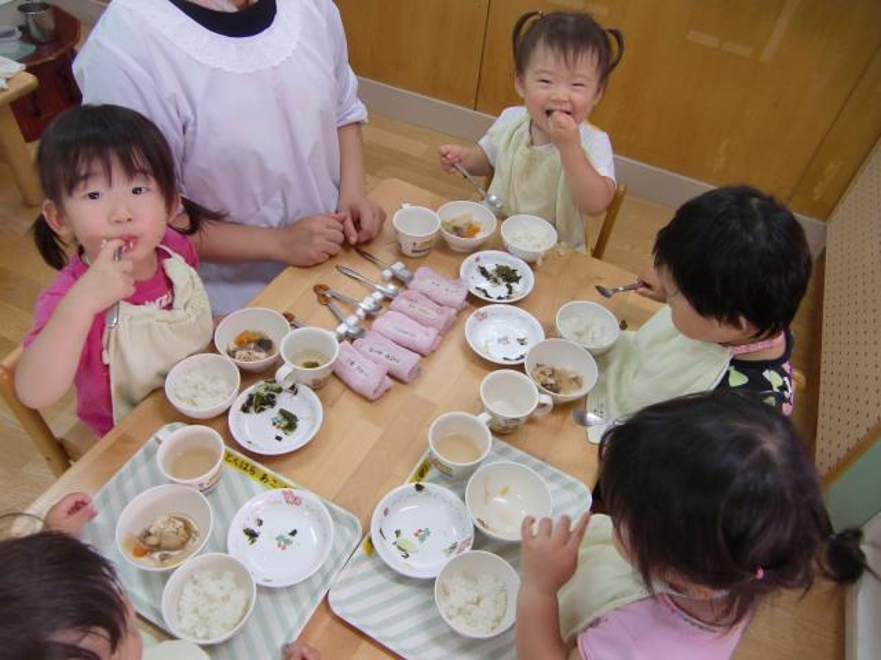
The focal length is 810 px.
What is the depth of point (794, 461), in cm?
84.7
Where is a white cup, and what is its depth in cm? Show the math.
Location: (511, 400)
Edge pixels: (481, 391), (549, 411)
Apparent size = sqrt((549 - 481)^2 + (411 - 391)^2) = 71 px
True size: about 10.8 cm
Depth = focal length * true size / apparent size = 810 * 10.8 / 71 = 123.2 cm
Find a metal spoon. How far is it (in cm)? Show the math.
Location: (116, 307)
Edge pixels: (112, 326), (119, 246)
Apparent size = sqrt((119 - 112)^2 + (326 - 246)^2) = 80 px
True size: about 11.3 cm
Depth = focal length * true size / apparent size = 810 * 11.3 / 80 = 114.4 cm
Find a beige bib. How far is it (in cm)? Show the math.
Location: (156, 337)
Edge pixels: (113, 422), (197, 275)
Apparent size = sqrt((197 - 113)^2 + (422 - 275)^2) = 169 px
True size: about 24.5 cm
Depth = focal length * true size / apparent size = 810 * 24.5 / 169 = 117.4 cm
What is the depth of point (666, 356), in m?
1.252
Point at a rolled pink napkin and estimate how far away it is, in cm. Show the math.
Location: (408, 332)
Edge pixels: (376, 319), (437, 344)
Apparent size = sqrt((437 - 376)^2 + (344 - 319)^2) = 66 px
True size: about 10.2 cm
Depth = focal length * true size / apparent size = 810 * 10.2 / 66 = 125.2 cm
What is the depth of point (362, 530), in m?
1.042
